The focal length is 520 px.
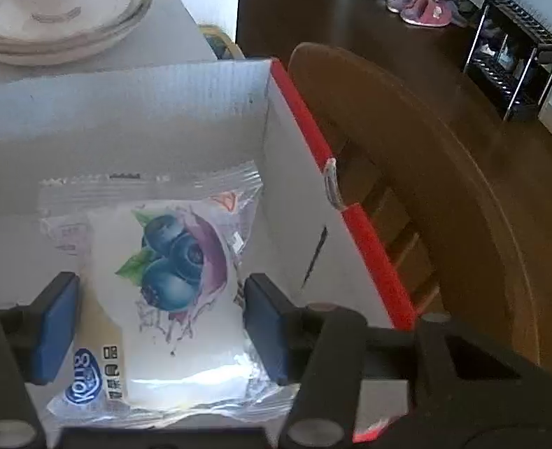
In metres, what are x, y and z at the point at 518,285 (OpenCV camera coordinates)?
(0.157, 0.042, 0.308)

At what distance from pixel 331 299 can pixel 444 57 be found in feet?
6.430

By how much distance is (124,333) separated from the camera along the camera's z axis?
12.6 centimetres

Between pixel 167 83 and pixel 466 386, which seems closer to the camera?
pixel 466 386

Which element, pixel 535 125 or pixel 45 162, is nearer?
pixel 45 162

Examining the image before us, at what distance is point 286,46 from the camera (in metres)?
1.843

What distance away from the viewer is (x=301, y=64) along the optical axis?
481 millimetres

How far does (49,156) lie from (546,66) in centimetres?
180.3

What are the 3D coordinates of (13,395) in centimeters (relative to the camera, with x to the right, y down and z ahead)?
(-3.4, 2.4, 6.1)

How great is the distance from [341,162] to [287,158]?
0.213 m

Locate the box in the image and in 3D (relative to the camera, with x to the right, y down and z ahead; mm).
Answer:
(106,118), at (-95, -59, 278)

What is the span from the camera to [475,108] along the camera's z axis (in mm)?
1771

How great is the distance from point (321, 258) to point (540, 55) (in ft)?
5.464

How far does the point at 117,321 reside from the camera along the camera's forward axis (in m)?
0.127

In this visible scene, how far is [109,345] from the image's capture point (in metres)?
0.125

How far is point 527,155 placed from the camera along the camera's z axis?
1644mm

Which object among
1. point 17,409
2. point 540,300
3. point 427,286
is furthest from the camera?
point 540,300

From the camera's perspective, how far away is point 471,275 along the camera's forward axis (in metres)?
0.344
